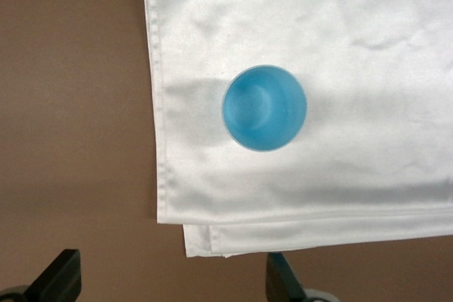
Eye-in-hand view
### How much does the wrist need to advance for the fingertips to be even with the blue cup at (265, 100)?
Approximately 20.2 centimeters.

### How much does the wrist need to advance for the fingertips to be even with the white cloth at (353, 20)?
Approximately 19.9 centimeters.

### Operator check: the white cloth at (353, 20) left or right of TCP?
Right.

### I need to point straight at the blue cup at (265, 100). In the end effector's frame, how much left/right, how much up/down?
9.0 centimeters right and 9.7 centimeters up.

